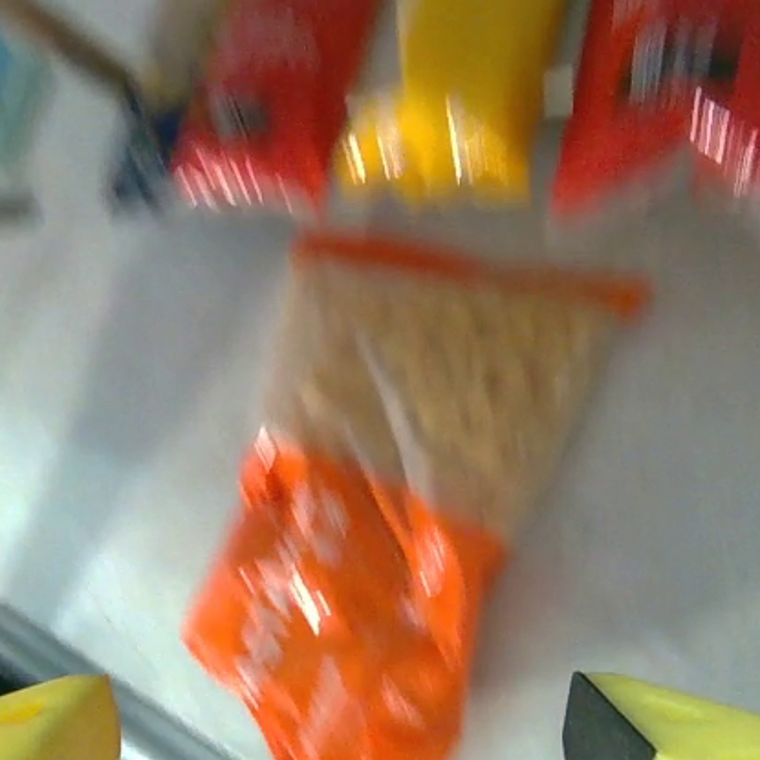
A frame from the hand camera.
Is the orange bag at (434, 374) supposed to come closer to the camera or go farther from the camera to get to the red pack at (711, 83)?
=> Closer
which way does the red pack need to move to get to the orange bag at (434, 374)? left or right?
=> Left
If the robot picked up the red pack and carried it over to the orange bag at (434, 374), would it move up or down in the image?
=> Down
